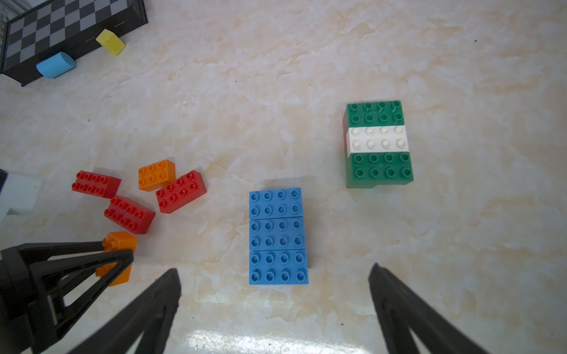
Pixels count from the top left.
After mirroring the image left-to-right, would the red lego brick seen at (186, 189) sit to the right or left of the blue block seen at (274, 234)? right
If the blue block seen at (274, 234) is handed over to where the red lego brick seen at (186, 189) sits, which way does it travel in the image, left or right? left
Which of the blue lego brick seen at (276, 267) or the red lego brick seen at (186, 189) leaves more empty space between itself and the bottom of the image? the red lego brick
